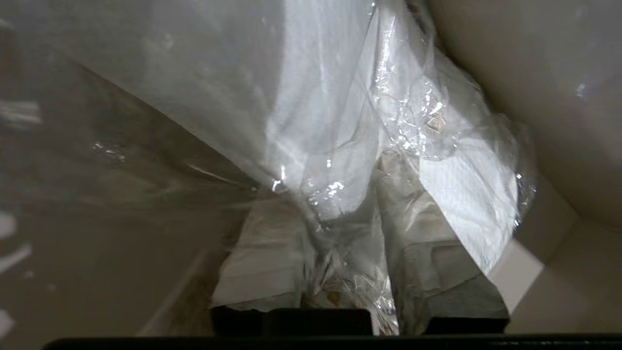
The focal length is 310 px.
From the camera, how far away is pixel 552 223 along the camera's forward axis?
26.3 centimetres

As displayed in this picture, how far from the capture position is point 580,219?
0.272 metres

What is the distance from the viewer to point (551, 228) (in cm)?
26.4

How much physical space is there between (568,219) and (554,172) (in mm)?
63

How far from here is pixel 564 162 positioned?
8.56 inches

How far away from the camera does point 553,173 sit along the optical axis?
239 millimetres

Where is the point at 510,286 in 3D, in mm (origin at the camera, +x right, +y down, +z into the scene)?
(170, 95, 271)

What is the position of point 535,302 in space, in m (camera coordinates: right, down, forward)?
(0.192, 0.110, 0.272)

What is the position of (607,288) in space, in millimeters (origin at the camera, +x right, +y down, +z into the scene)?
(224, 86, 240)

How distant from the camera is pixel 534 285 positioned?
278mm

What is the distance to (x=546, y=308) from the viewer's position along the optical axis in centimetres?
26.4

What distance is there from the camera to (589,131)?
0.580ft

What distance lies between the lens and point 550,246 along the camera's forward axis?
0.896ft
